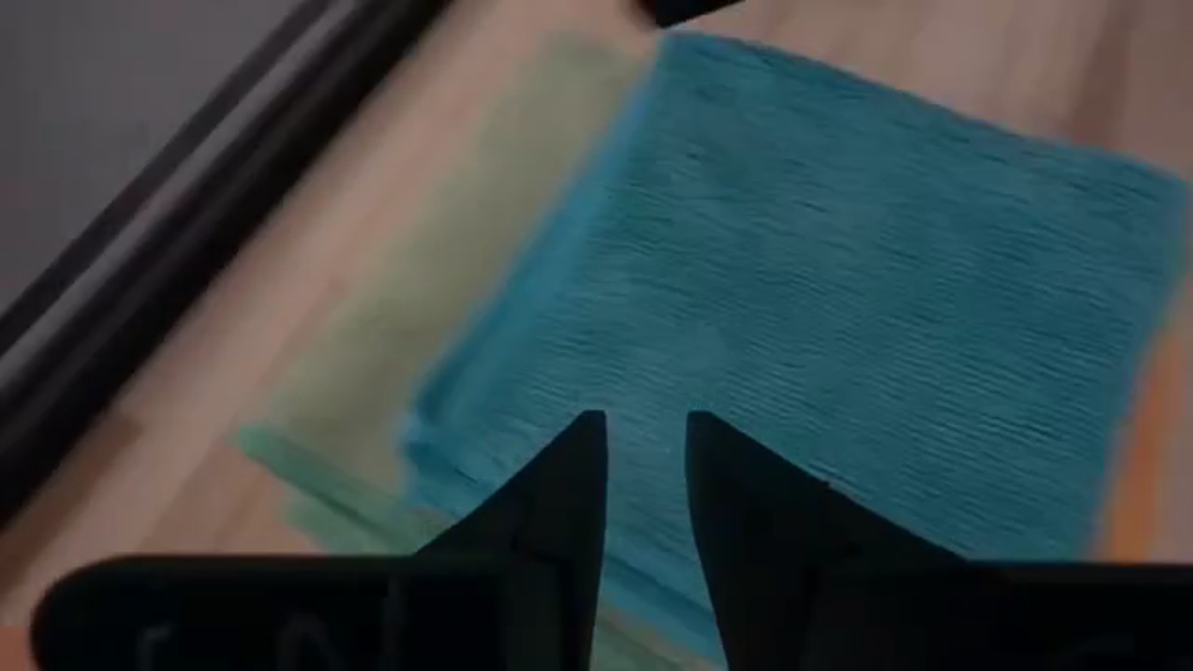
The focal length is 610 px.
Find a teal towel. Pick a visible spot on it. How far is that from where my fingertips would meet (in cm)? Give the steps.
Where the fingertips would meet: pixel (657, 447), depth ≈ 11.0 cm
Teal towel: pixel (847, 269), depth ≈ 14.8 cm
Forward = object depth - fingertip depth = 14.8 - 11.0 = 3.8 cm
Right of the fingertips ≈ 5.0 cm
Down from the fingertips ≈ -3.7 cm
Total distance = √(forward² + right² + down²) = √(3.8² + 5.0² + (-3.7)²) = 7.3 cm
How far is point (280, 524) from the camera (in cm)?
17.9
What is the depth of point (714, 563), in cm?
8.8
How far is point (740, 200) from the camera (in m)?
0.155
